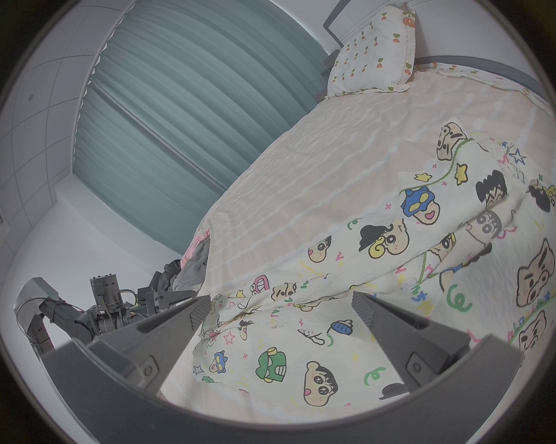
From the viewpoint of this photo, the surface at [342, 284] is 5.6 inches away.
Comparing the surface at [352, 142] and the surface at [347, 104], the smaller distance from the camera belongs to the surface at [352, 142].
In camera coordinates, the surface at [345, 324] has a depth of 4.1 inches.
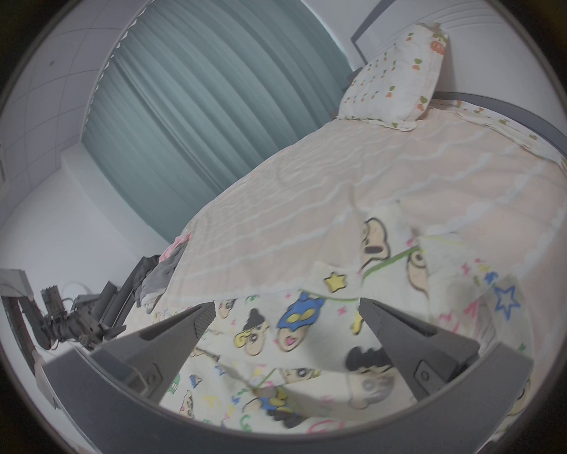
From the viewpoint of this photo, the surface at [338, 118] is 32.7 inches away.
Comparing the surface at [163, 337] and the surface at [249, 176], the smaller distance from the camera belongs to the surface at [163, 337].
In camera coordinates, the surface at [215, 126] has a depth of 48.0 inches.
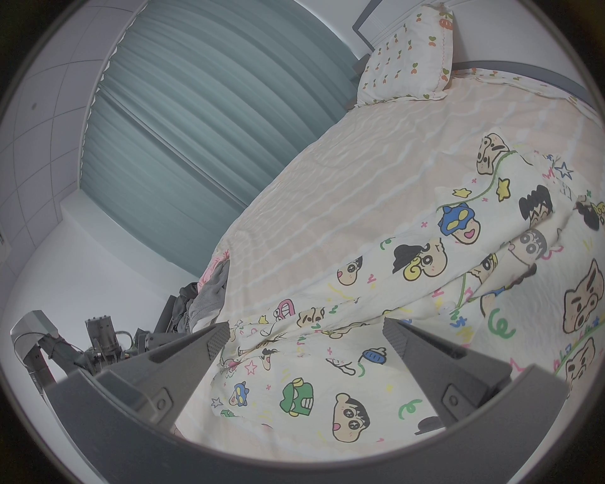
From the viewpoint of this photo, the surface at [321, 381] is 5.4 inches away.
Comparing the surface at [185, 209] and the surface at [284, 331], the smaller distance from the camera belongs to the surface at [284, 331].
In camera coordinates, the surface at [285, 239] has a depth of 16.5 inches.
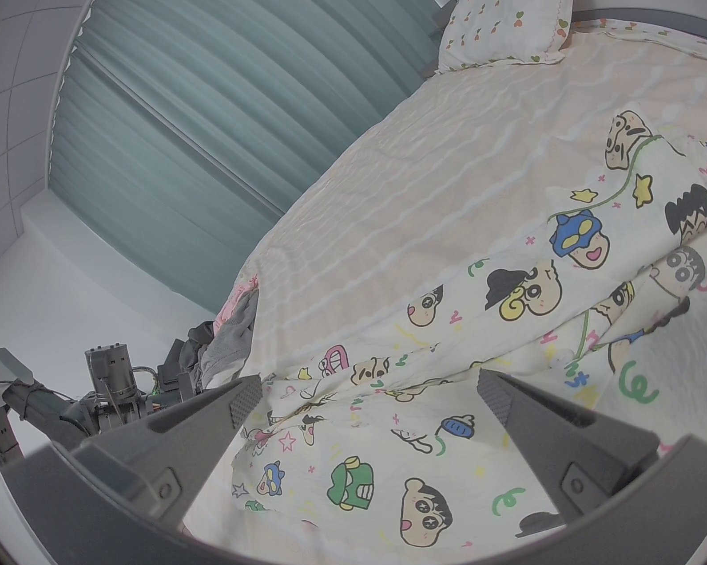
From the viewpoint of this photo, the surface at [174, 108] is 41.2 inches away.
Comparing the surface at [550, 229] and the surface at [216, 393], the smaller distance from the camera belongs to the surface at [216, 393].
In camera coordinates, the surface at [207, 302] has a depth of 89.7 inches.
